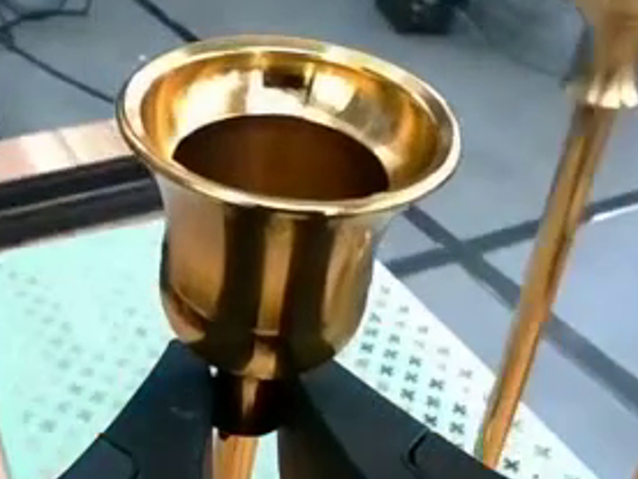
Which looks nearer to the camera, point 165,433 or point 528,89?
point 165,433

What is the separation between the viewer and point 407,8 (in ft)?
11.408

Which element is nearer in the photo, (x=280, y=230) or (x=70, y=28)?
(x=280, y=230)

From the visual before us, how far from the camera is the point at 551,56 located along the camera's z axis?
3444 mm

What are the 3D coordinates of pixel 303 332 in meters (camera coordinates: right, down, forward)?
(-0.002, 0.011, 0.087)

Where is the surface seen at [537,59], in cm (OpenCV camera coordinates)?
(91.3, -77.2, 344.5)

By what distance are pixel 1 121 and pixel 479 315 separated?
1.690m

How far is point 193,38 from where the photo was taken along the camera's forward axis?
10.678 feet

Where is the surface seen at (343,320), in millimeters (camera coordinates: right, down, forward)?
(2, 9, 89)

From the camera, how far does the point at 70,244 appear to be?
609 mm

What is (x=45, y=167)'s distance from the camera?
70.5cm

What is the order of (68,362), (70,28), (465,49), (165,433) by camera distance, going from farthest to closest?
(465,49), (70,28), (68,362), (165,433)

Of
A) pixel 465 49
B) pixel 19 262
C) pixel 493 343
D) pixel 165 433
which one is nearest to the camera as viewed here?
pixel 165 433

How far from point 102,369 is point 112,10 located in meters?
3.232

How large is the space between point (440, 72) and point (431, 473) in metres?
3.272

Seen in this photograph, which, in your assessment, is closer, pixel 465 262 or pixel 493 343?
pixel 493 343

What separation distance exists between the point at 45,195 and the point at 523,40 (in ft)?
10.517

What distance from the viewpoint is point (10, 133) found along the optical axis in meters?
2.416

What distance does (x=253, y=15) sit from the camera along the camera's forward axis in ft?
11.647

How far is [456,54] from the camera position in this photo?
3.410 meters

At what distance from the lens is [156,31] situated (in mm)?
3259

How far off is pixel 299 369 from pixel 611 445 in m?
1.753

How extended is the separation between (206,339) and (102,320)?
0.482m
